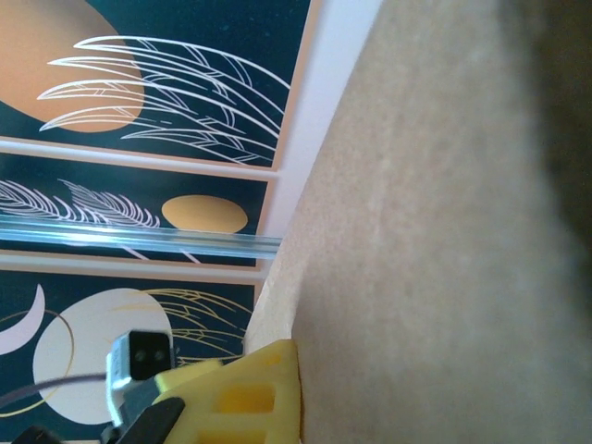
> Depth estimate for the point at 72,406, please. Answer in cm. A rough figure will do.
I'd estimate 66 centimeters.
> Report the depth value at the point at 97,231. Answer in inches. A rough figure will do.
The depth is 32 inches.
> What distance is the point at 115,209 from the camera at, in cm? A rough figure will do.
Around 75 centimeters.
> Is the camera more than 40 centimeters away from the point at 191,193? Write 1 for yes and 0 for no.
1
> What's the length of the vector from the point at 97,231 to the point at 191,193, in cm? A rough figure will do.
The distance is about 27 centimeters.
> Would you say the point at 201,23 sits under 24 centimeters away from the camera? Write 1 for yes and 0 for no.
0
